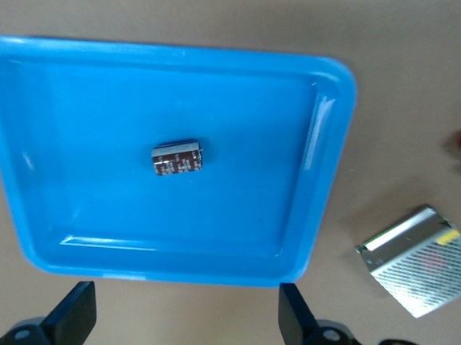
(1) Figure out whether the blue tray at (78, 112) lies left or right of the hand. Answer in JSON.
Solution: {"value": "left"}
(2) The blue tray — how far ahead of the fingertips along the approach axis (centimetres)? Answer in JSON.
Solution: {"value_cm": 15.5}
(3) in gripper-cam coordinates, is the blue tray an up move or a down move? Answer in JSON.
Solution: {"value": "up"}
